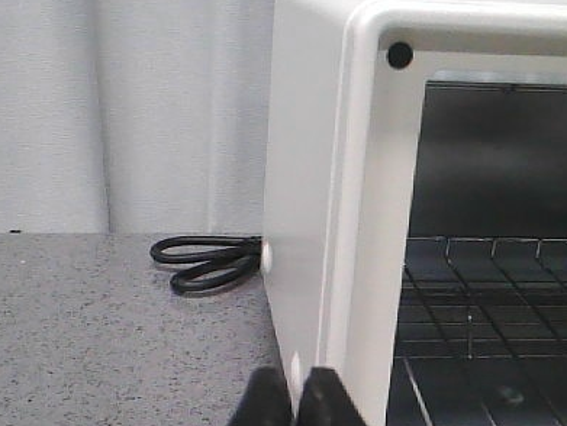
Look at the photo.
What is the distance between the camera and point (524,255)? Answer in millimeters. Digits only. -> 501
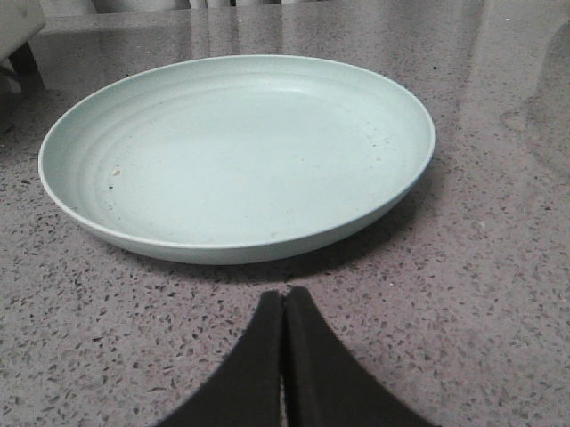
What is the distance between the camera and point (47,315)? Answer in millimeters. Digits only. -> 172
